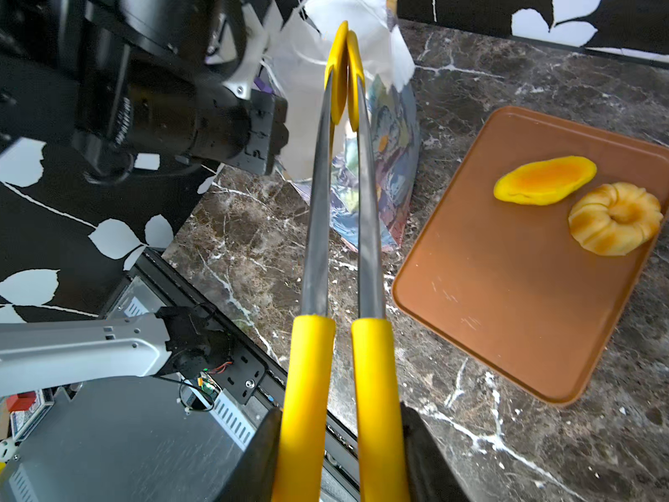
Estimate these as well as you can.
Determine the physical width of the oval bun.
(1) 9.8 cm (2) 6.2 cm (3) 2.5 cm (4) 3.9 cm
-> (2)
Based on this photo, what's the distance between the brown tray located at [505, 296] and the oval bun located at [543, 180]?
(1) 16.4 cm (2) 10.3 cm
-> (1)
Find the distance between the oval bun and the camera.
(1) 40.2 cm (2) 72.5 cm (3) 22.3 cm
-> (1)
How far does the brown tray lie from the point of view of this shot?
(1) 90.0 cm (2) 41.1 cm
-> (2)
